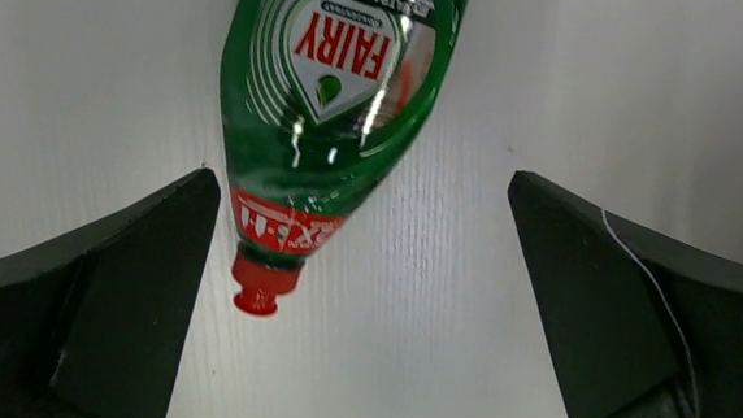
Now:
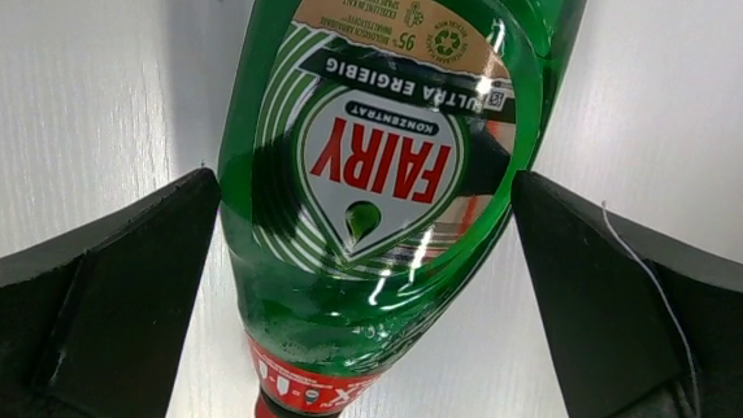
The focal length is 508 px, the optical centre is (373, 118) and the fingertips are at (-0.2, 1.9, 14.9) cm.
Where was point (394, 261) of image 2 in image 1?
[350, 125]
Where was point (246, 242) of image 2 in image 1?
[240, 110]
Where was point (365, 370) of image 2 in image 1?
[325, 211]
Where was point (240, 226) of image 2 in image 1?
[237, 98]
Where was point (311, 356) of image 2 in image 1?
[284, 193]
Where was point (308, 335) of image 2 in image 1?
[283, 178]
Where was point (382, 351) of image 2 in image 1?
[339, 196]
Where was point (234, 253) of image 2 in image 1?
[230, 124]
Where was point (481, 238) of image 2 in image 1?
[413, 119]
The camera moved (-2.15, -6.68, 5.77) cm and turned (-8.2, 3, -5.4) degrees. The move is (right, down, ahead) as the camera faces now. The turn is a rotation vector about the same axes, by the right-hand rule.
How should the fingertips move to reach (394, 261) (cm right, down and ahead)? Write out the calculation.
Same point in image 1: (350, 125)
Lens distortion: small
Without the rotation = (350, 125) rotated by (8.2, -3, 5.4) degrees = (326, 48)
Parallax in y = 48 − 261 = -213 px
Pixels from centre = 48 − 118 = -70 px
Depth = (focal length × move down − pixels from centre × move ahead) / parallax = (508 × (-6.68) − (-70) × 5.77) / (-213) = (-3393.44 − (-403.9)) / (-213) = -2989.54 / (-213) = 14.0 cm
Right of the camera = (x − centre x) × depth / focal length = (394 − 373) × 14.0 / 508 = 0.6 cm
Down from the camera = (y − centre y) × depth / focal length = (261 − 118) × 14.0 / 508 = 3.9 cm
From the fingertips = (right, down, depth) − fingertips = (0.6, 3.9, 14.0) − (-0.2, 1.9, 14.9) = (0.8, 2.0, -0.9) cm
Between the fingers? yes
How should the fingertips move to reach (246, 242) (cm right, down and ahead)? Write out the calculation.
Same point in image 1: (240, 110)
Lens distortion: small
Without the rotation = (240, 110) rotated by (8.2, -3, 5.4) degrees = (214, 22)
Parallax in y = 22 − 242 = -220 px
Pixels from centre = 22 − 118 = -96 px
Depth = (focal length × move down − pixels from centre × move ahead) / parallax = (508 × (-6.68) − (-96) × 5.77) / (-220) = (-3393.44 − (-553.92)) / (-220) = -2839.52 / (-220) = 12.9 cm
Right of the camera = (x − centre x) × depth / focal length = (246 − 373) × 12.9 / 508 = -3.2 cm
Down from the camera = (y − centre y) × depth / focal length = (242 − 118) × 12.9 / 508 = 3.1 cm
From the fingertips = (right, down, depth) − fingertips = (-3.2, 3.1, 12.9) − (-0.2, 1.9, 14.9) = (-3.0, 1.2, -2.0) cm
Between the fingers? maybe
